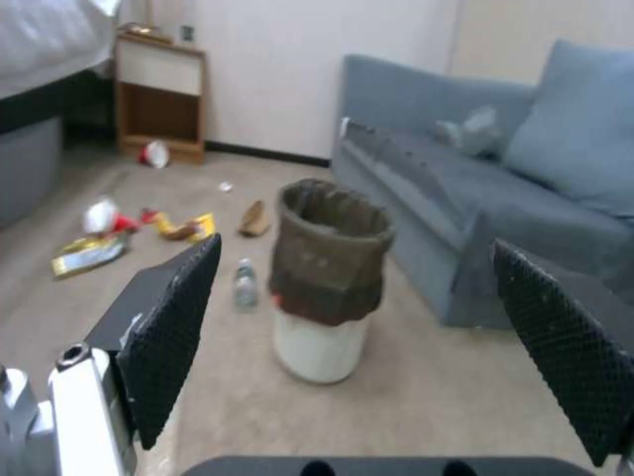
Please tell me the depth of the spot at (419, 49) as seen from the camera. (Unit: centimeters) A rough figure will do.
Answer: 199cm
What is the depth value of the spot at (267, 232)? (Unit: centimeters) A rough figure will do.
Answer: 116cm
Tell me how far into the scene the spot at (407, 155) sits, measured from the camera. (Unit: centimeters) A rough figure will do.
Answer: 110cm
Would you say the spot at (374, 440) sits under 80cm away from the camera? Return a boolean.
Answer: true
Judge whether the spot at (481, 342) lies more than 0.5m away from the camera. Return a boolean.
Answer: true
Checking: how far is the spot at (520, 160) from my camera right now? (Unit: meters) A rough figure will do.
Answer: 1.27m
